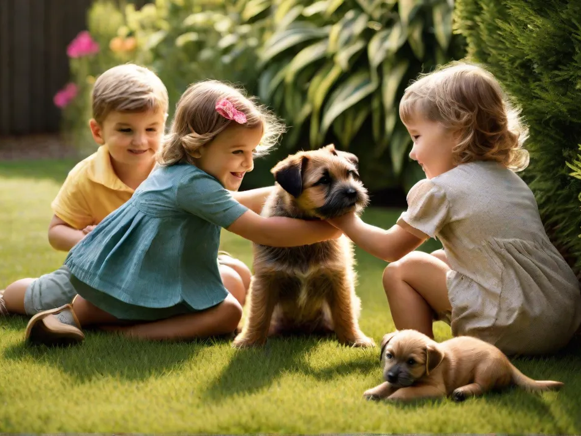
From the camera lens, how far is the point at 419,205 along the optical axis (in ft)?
12.2

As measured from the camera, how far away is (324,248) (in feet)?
14.2

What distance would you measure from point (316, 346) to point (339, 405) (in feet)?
3.69

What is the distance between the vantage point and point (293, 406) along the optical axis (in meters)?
3.09

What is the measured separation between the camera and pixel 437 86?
3.86 metres

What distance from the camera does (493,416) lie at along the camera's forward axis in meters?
2.94

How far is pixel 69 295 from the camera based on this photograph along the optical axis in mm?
4740

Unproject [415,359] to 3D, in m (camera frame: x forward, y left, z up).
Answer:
(3.15, -0.53, -0.60)

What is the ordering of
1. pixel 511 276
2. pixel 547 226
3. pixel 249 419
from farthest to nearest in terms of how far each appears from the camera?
pixel 547 226 > pixel 511 276 > pixel 249 419

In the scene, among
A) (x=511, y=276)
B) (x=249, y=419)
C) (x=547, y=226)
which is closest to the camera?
(x=249, y=419)

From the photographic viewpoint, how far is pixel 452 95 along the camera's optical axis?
3.81m

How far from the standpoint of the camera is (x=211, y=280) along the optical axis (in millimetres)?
4528

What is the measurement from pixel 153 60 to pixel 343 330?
848 cm

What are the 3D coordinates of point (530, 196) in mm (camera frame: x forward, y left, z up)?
(3896, -1260, 114)

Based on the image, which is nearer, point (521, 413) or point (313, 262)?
point (521, 413)

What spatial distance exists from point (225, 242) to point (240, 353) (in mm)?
3735

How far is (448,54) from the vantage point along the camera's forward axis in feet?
28.4

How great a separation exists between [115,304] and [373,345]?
1.53 meters

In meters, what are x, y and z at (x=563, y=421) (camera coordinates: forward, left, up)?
(2.93, -1.08, -0.80)

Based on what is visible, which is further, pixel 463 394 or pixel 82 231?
pixel 82 231

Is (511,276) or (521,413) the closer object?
(521,413)

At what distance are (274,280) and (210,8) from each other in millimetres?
8872

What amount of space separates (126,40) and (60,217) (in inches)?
346
